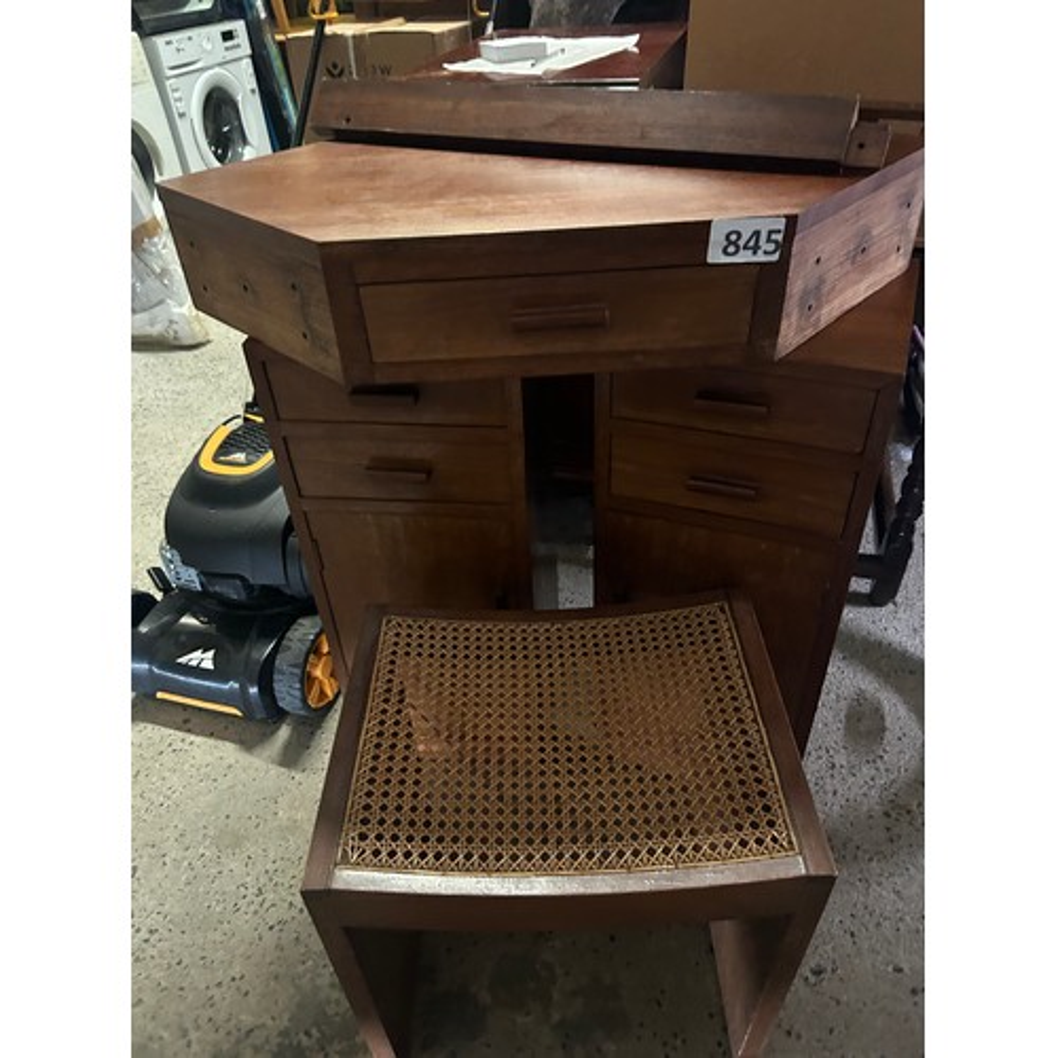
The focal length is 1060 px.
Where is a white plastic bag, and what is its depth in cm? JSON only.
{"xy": [157, 278], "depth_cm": 320.9}
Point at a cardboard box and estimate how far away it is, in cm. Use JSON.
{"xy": [335, 51], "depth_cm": 339.6}
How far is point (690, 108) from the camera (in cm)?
139.0
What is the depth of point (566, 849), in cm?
129.7
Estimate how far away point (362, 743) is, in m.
1.418
